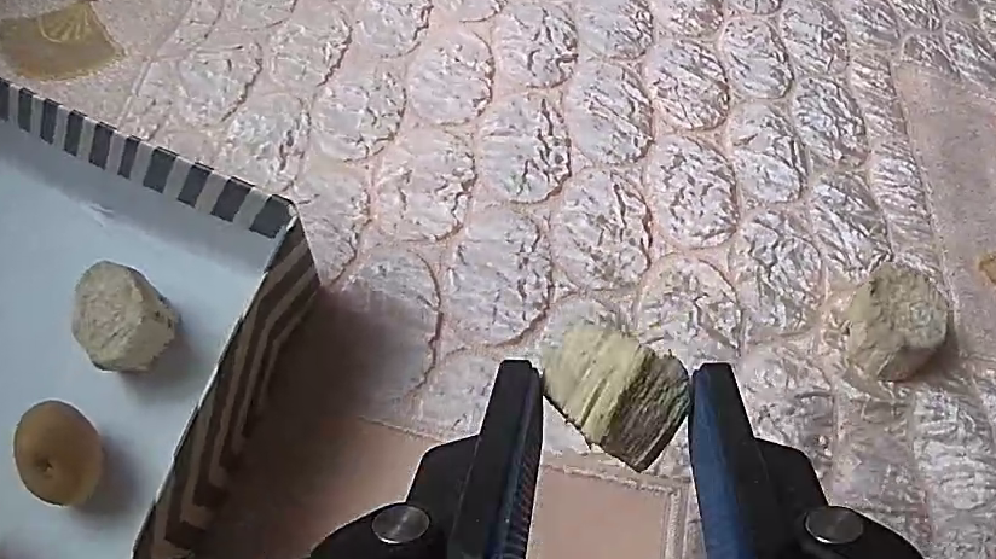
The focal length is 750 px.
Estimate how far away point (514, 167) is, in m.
0.224
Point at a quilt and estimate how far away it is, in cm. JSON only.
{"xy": [501, 48], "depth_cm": 25.3}
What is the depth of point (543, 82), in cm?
24.6
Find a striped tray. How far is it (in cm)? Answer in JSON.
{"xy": [223, 193], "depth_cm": 16.4}
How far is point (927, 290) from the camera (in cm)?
20.7
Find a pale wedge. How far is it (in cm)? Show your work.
Pixel: (618, 413)
Edge pixels: (545, 349), (678, 429)
Size in pixels = √((678 − 545)² + (429 − 349)²) = 155 px
True size ≈ 2.6 cm
Depth = focal length × true size ÷ size in pixels = 750 × 2.6 ÷ 155 = 12.6 cm
